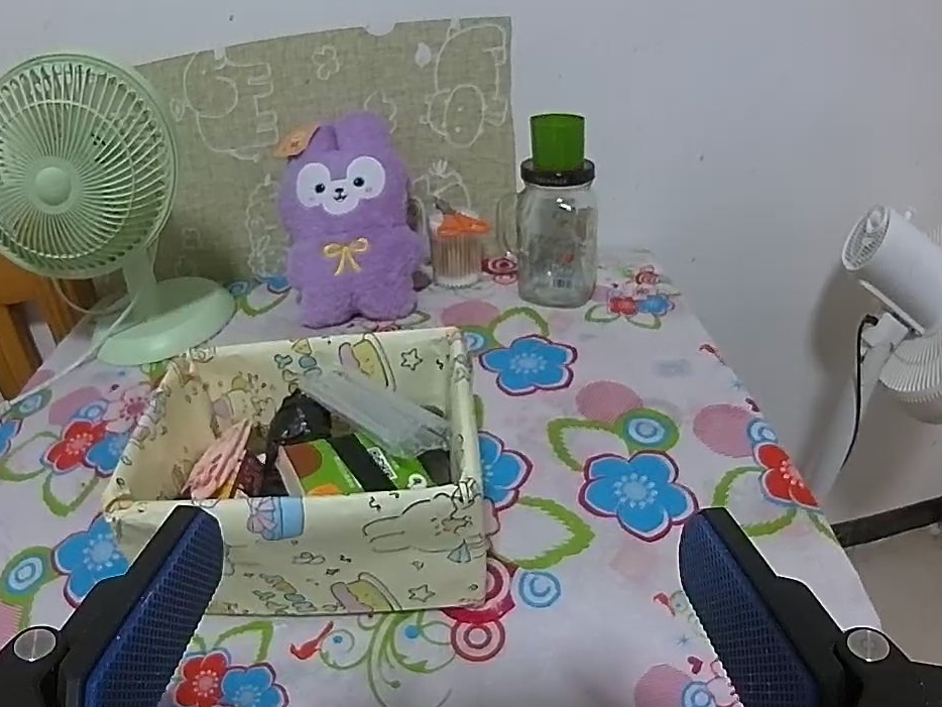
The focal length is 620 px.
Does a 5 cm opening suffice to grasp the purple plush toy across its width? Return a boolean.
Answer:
False
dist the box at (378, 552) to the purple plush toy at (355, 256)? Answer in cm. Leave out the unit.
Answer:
35.8
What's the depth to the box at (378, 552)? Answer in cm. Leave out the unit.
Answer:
29.3
